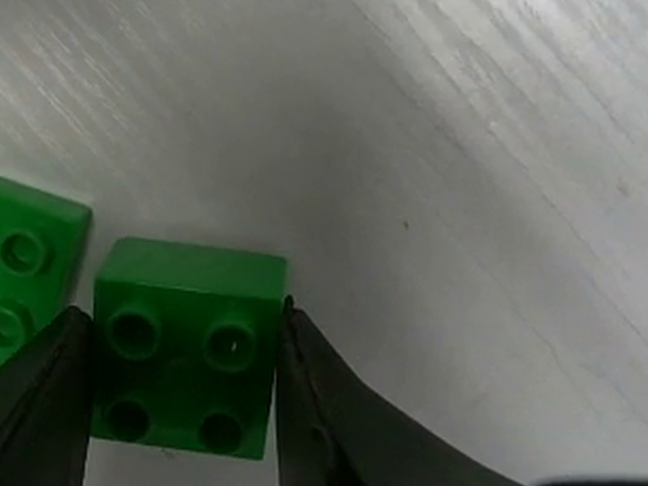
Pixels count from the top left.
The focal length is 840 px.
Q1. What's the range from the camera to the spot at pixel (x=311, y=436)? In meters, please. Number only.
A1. 0.090

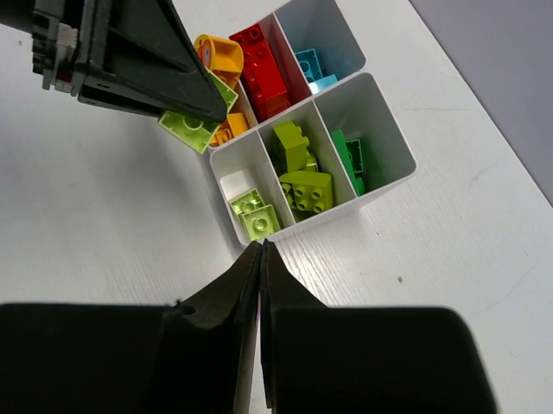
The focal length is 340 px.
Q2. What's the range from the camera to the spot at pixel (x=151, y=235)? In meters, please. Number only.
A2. 0.363

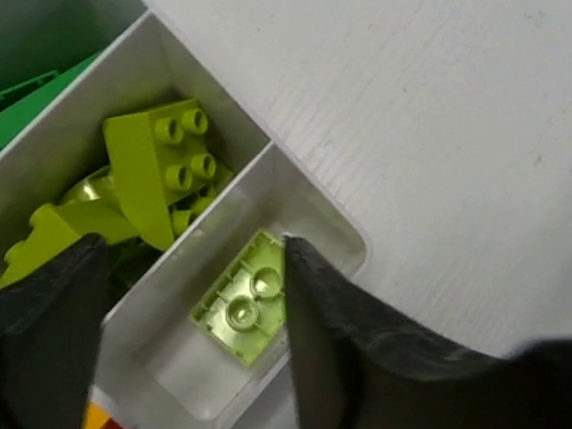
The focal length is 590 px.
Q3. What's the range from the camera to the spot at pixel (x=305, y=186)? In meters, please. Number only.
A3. 0.198

